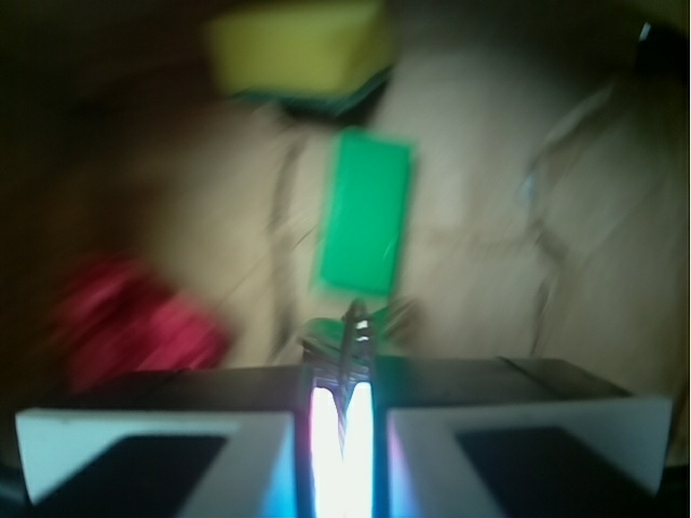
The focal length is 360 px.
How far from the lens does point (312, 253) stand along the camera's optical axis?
14.7 cm

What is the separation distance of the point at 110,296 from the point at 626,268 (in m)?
0.19

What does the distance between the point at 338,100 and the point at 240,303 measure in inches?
3.45

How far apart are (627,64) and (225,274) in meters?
0.18

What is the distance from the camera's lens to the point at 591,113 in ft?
0.43

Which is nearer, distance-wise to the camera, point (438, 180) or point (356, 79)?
point (356, 79)

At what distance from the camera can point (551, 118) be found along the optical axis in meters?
0.14

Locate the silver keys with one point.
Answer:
(356, 329)

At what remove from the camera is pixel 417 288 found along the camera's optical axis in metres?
0.14

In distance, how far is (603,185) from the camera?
0.432 ft

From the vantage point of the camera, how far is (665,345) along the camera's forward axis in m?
0.13

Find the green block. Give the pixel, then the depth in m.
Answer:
[365, 209], 0.134 m

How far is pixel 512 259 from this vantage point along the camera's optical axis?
0.14 metres

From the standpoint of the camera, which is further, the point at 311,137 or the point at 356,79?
the point at 311,137

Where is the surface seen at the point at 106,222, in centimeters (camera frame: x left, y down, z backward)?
(10.1, -1.9, -15.8)

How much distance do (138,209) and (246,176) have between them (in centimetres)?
5.2

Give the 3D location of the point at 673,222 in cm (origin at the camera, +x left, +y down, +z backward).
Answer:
(-13.3, -1.6, -12.4)

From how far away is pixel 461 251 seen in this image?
0.464ft
